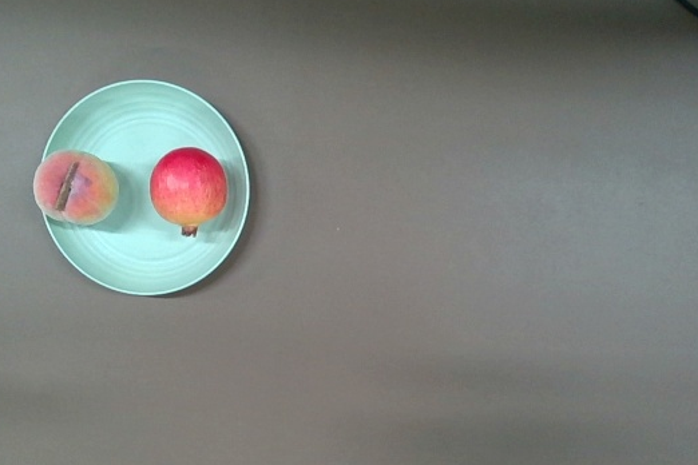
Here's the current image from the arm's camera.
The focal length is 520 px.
Operator: Where, left or right, would the pomegranate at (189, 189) be in a left-right mirrored copy of the picture?
(A) right
(B) left
Robot: A
Operator: A curtain drawn sideways across the camera's view hides the peach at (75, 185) sooner than the pomegranate. Was it drawn from the left or right?
(A) right
(B) left
Robot: B
